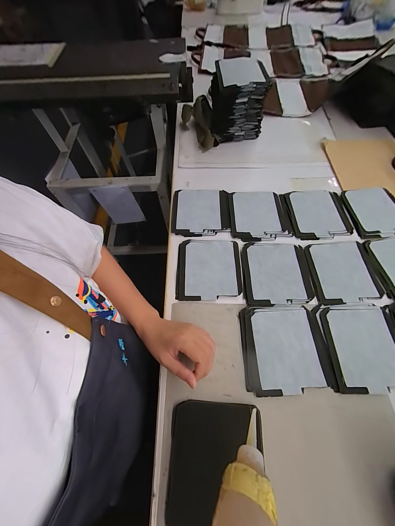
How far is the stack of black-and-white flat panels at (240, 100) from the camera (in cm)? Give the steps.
Endpoints: (240, 57), (240, 140)
Actual size ≈ 24.7 cm
Size in pixels = 140 − 57 = 83 px
Focal length ≈ 190 px
Distance = focal length × actual size / size in pixels = 190 × 24.7 / 83 = 56.5 cm
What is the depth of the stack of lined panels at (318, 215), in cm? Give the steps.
Endpoints: (283, 196), (352, 233)
Actual size ≈ 19.3 cm
Size in pixels = √((352 − 283)² + (233 − 196)²) = 78 px
Distance = focal length × actual size / size in pixels = 190 × 19.3 / 78 = 47.0 cm
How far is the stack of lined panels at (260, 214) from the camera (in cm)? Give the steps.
Endpoints: (230, 217), (288, 217)
Actual size ≈ 14.5 cm
Size in pixels = 288 − 230 = 58 px
Distance = focal length × actual size / size in pixels = 190 × 14.5 / 58 = 47.5 cm
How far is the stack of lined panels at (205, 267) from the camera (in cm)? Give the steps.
Endpoints: (177, 270), (241, 270)
Actual size ≈ 13.8 cm
Size in pixels = 241 − 177 = 64 px
Distance = focal length × actual size / size in pixels = 190 × 13.8 / 64 = 41.0 cm
